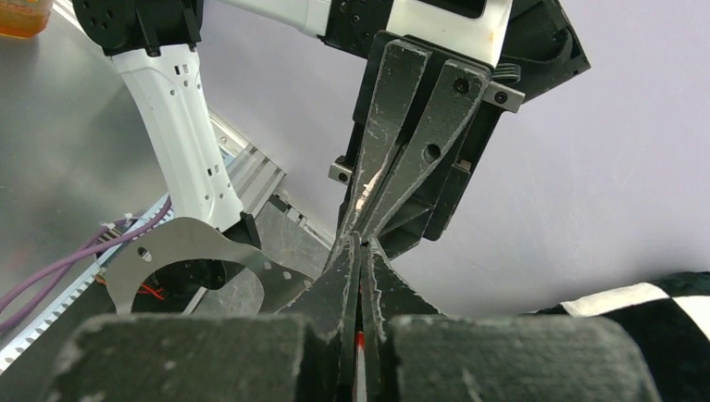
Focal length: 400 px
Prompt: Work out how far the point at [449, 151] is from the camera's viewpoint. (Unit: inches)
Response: 8.0 in

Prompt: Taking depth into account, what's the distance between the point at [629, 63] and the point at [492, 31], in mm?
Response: 473 mm

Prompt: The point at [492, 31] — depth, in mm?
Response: 186 mm

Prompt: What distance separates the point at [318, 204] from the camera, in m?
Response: 0.811 m

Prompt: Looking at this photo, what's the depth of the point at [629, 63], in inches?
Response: 20.8 in

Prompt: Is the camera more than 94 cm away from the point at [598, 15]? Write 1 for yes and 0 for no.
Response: 0

